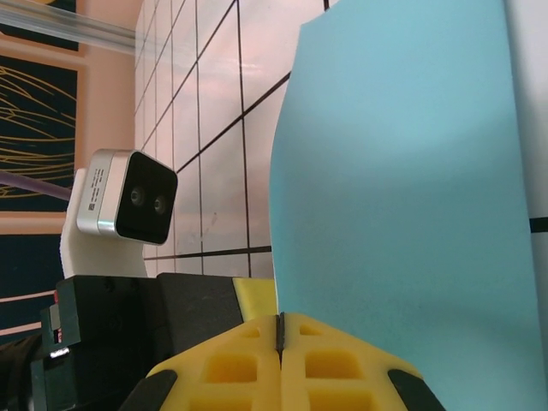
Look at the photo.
Between the point at (x=519, y=33) and the point at (x=66, y=103), the one lying at greater depth is the point at (x=66, y=103).
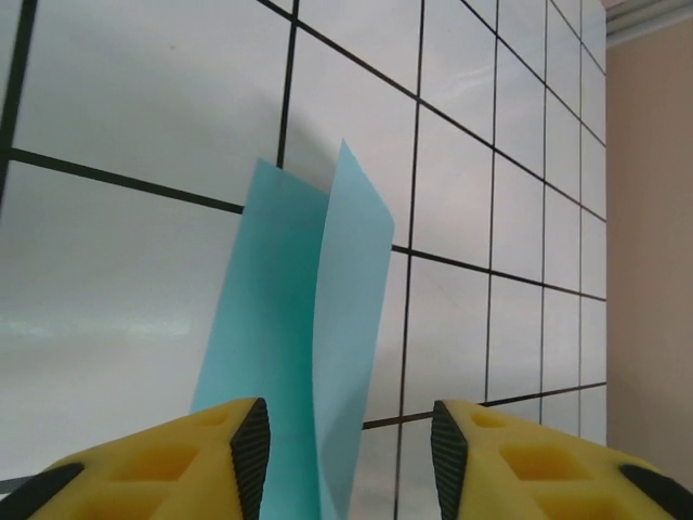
Between the point at (x=478, y=469) and the point at (x=62, y=296), the one lying at greater depth is the point at (x=62, y=296).
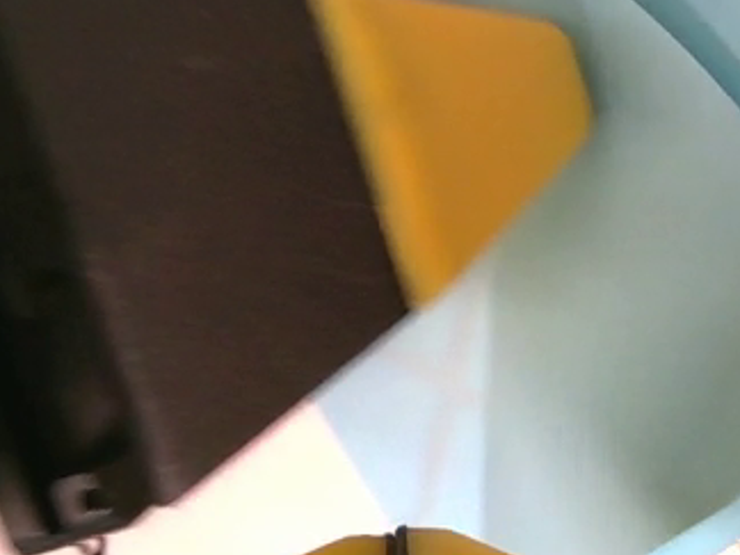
Between the point at (x=138, y=158) and the point at (x=323, y=444), the one lying at greater depth is the point at (x=323, y=444).
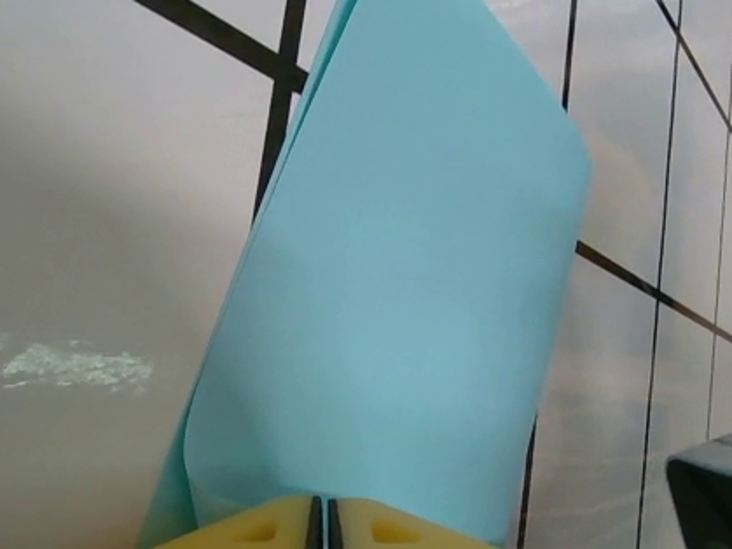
Between the point at (x=32, y=544) and the point at (x=292, y=74), the one lying at greater depth is the point at (x=292, y=74).
